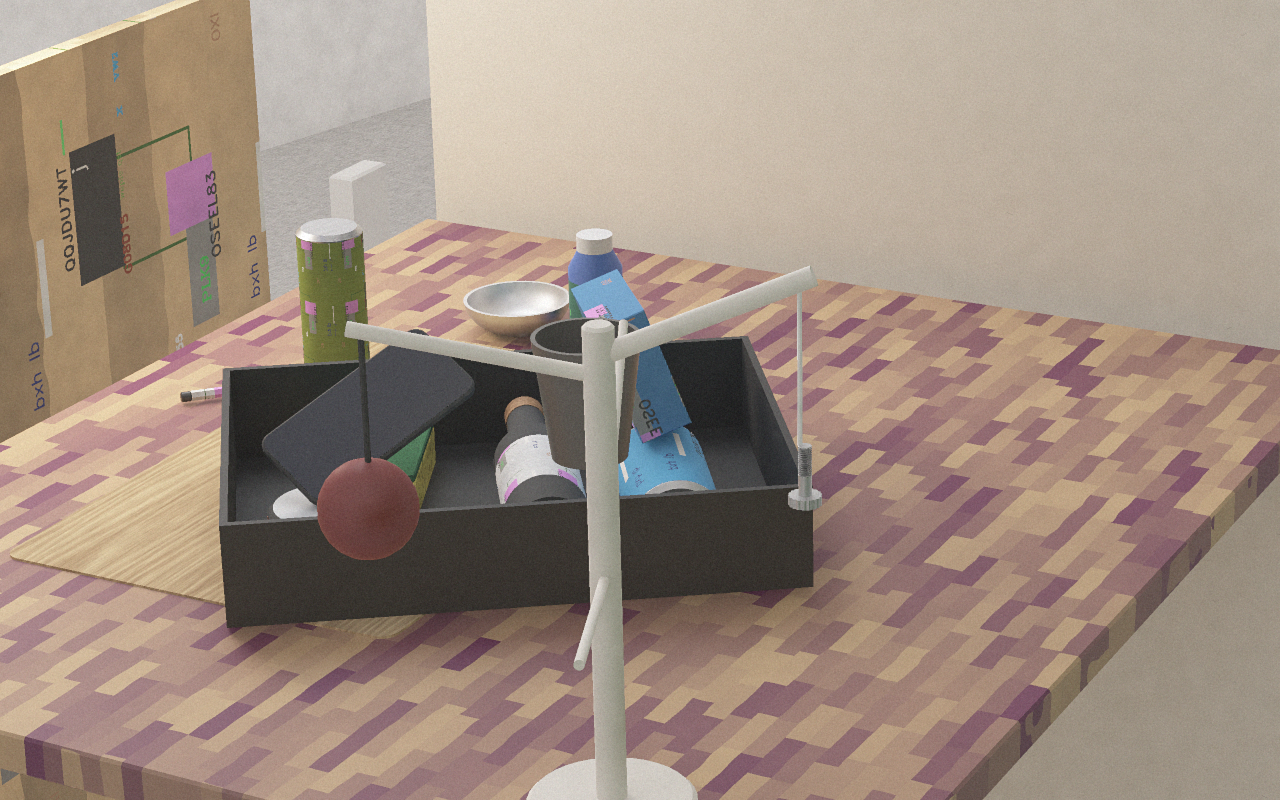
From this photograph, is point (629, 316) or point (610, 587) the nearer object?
point (610, 587)

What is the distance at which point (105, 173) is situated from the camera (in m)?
2.819

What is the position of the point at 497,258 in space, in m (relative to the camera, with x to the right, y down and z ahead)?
(-0.129, -0.128, 2.826)

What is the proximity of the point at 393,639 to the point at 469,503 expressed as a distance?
0.723ft

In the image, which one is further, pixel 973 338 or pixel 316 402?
pixel 973 338

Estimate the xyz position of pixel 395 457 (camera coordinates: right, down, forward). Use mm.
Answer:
(-178, 42, 2281)

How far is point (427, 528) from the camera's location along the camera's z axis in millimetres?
2101

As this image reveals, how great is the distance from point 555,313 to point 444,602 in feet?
1.765

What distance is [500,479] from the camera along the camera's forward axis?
2230 mm

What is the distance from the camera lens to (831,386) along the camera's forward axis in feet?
8.232

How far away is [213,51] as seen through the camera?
2933 millimetres

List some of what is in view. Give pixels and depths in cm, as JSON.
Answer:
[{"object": "bowl", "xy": [516, 306], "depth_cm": 267.8}, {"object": "can", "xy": [331, 288], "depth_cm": 247.6}]

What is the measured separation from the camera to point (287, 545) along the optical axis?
209.4cm

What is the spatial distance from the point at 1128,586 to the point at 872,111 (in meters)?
0.694

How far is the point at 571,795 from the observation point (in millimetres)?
1856

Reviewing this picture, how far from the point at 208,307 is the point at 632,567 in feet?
3.195

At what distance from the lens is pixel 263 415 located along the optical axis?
237.3 cm

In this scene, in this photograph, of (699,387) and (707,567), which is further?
(699,387)
